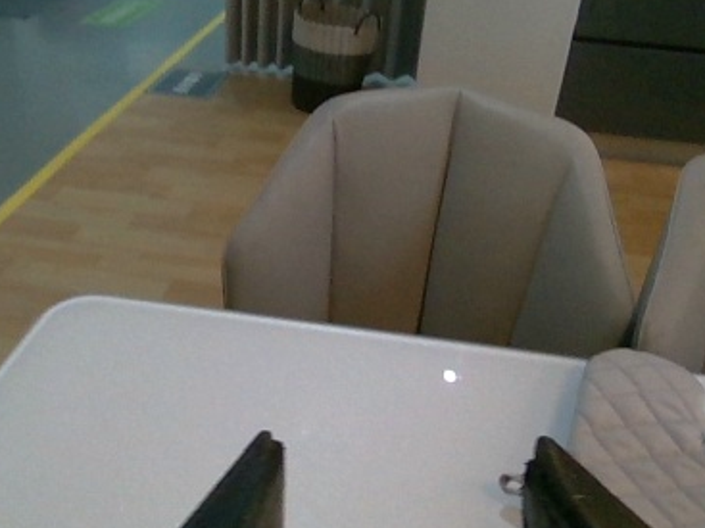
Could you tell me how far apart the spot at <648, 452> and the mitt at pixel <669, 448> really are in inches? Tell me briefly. 0.8 inches
